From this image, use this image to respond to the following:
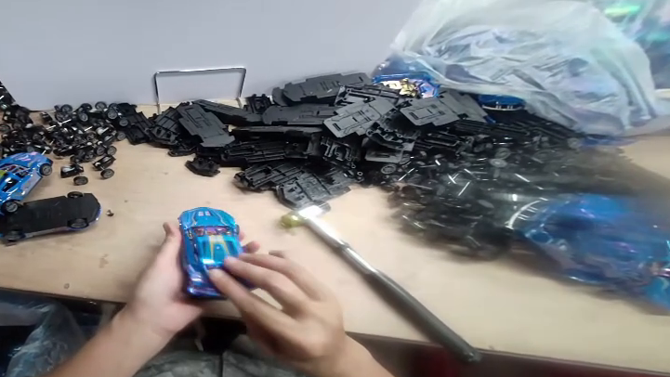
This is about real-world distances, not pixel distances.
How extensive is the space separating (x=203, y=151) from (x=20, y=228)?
28.8cm

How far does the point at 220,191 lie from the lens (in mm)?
395

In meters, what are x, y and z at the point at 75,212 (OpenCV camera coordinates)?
(-0.285, 0.032, 0.255)

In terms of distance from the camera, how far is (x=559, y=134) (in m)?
0.650

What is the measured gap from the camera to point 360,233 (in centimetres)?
44.0

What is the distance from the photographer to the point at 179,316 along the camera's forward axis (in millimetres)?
219

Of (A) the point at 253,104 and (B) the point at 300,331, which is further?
(A) the point at 253,104

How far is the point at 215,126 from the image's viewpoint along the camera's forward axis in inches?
17.45

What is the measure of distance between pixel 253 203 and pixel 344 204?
0.124 metres

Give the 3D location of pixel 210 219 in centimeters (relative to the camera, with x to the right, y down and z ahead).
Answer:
(-11.4, 3.9, 28.1)

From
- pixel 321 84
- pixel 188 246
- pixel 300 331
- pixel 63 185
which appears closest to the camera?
pixel 300 331

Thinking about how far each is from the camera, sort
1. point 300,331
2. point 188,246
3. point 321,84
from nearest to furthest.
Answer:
1. point 300,331
2. point 188,246
3. point 321,84

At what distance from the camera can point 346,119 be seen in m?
0.493

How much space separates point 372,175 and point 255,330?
346 mm

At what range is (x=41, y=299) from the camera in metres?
0.374

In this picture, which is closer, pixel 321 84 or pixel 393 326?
pixel 393 326

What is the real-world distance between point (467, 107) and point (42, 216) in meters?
0.675

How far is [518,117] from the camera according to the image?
0.689 meters

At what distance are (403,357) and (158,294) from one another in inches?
44.06

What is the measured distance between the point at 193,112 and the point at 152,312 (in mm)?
403

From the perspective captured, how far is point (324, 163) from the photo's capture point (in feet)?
1.550

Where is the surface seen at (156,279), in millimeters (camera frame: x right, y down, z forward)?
(-141, 105, 214)
